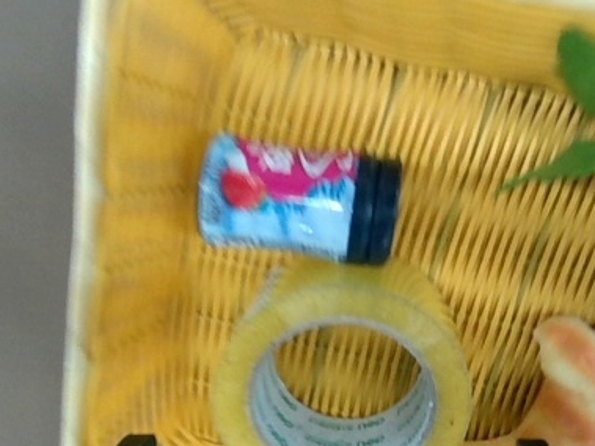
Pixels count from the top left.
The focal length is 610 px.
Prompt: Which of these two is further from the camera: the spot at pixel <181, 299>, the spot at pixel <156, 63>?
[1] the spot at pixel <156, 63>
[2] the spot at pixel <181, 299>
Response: 2

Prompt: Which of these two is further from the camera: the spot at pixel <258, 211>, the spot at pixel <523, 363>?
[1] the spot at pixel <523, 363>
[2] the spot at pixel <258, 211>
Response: 1

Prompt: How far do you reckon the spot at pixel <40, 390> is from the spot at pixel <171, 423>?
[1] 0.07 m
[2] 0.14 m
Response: 1

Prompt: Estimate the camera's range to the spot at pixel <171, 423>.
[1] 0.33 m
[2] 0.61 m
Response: 1

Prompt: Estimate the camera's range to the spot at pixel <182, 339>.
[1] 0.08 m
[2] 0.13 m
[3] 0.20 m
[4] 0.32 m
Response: 4

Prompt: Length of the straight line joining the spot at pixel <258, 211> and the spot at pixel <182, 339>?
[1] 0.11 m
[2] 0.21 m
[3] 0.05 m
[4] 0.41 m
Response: 1

